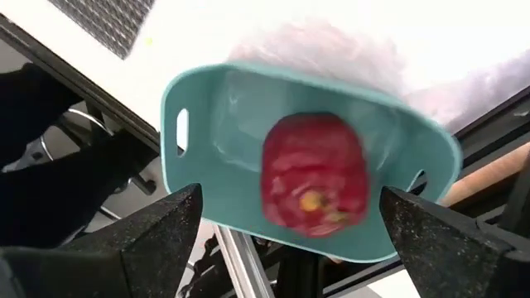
**Question:** In which horizontal direction in the image should the gripper be moved to increase its clearance from the red apple at x=315, y=182?
**Answer:** left

**Question:** In the photo, is the teal square container at x=224, y=124 right or left of the red apple at x=315, y=182?
**Answer:** left

**Question:** Can you tell me whether moving the gripper 2 centimetres forward would bring its fingertips beyond the red apple at x=315, y=182? Write 1 for yes and 0 for no.
**Answer:** 0

**Question:** Would the fingertips overshoot the teal square container at x=224, y=124 if the gripper advanced 5.7 centimetres? Write 1 for yes and 0 for no.
**Answer:** 0

**Question:** To place the teal square container at x=224, y=124 at the red apple at x=315, y=182, would a person move it down or up in the picture?
**Answer:** down

